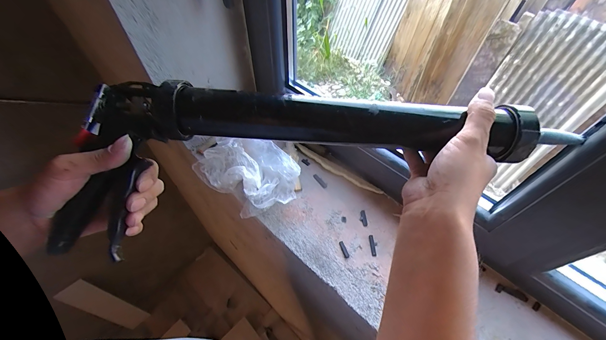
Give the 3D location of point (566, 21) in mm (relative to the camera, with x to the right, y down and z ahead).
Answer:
(1835, -1034, 1811)

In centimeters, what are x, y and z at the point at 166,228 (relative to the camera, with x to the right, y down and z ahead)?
(-87.9, 37.7, 167.8)

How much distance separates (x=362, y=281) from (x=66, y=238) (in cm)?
42.5

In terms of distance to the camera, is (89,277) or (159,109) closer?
(159,109)

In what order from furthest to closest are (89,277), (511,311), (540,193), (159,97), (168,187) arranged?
(89,277) → (168,187) → (511,311) → (540,193) → (159,97)

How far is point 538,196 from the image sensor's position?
336mm

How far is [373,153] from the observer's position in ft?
1.65

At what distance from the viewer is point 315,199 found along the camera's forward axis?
570mm

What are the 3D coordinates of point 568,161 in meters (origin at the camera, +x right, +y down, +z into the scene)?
(0.306, -0.010, 0.300)

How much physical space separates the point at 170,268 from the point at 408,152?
2423mm

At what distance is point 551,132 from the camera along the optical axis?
283 mm

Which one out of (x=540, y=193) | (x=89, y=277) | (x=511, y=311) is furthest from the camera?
(x=89, y=277)

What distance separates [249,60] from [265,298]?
2.06 m

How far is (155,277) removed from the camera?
2.18 m

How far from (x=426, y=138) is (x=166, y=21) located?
0.48m

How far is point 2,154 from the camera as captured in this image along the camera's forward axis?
762 mm

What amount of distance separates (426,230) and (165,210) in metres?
1.62

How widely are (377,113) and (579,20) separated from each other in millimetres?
2555

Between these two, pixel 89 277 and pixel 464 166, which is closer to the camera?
pixel 464 166

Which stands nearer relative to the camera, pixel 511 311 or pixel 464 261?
pixel 464 261

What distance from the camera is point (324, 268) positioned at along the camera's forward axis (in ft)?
1.58

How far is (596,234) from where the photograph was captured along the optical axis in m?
0.31

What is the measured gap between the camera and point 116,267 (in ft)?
5.74
